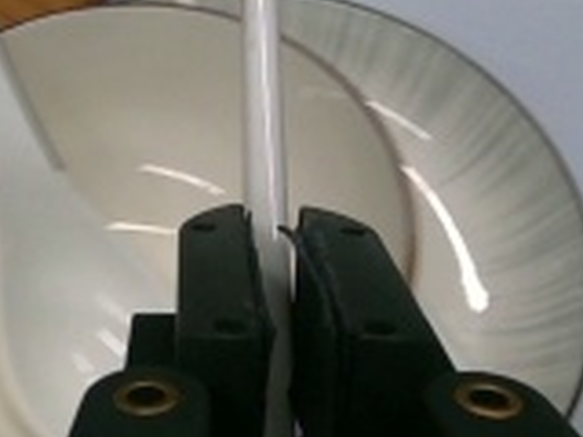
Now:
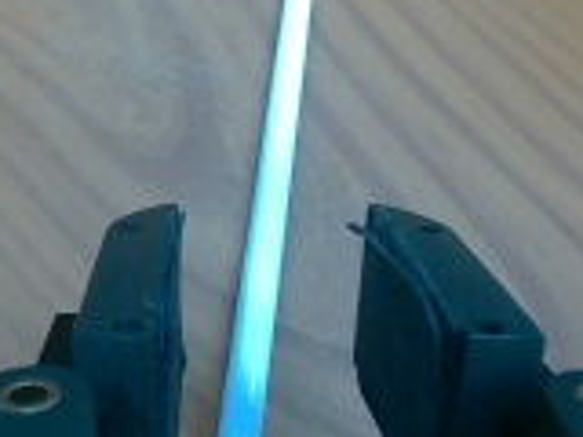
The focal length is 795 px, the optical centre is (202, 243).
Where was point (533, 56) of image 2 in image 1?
out of view
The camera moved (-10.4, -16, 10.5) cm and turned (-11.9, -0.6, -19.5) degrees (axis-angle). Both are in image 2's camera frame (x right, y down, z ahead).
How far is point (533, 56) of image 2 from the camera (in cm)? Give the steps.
Match in image 1: out of view, so can't triangulate
Depth by eye: about 16.8 cm
